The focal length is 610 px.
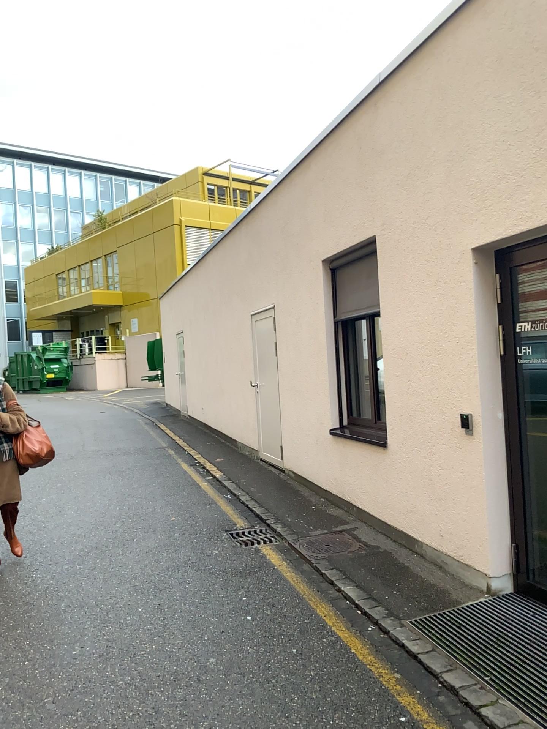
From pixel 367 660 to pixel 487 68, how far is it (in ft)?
11.1

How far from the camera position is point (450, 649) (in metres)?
3.21

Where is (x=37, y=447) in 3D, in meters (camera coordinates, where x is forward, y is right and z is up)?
(4.67, -1.81, -0.70)

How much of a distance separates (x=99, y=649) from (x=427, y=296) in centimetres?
303

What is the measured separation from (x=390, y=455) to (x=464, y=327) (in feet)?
4.95

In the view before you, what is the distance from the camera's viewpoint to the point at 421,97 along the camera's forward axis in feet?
13.9

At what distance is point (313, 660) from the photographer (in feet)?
10.5

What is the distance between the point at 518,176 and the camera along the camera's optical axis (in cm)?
331

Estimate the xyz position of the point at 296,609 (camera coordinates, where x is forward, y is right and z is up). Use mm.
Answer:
(3771, 149, -1572)

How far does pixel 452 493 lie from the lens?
13.4ft

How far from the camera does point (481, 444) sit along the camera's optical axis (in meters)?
3.83

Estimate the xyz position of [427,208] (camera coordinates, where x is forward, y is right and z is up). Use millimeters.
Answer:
(4195, 1072, 1028)

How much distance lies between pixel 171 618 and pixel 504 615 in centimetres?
198

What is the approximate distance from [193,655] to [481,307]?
2.61m

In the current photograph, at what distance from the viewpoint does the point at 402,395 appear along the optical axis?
15.5 feet

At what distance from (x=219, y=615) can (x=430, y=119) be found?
3.51 m

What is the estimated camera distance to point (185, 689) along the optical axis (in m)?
2.93

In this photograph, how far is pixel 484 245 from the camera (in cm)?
360
